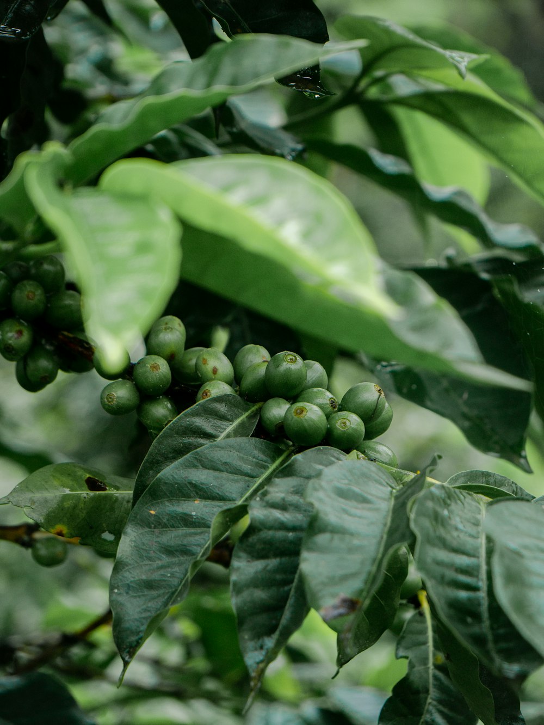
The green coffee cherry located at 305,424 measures 1.3 centimetres across.
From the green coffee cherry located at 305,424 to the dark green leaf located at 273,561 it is 4.6 centimetres.
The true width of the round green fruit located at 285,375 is 1.3 centimetres.
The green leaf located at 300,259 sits 19.5 centimetres from the camera.
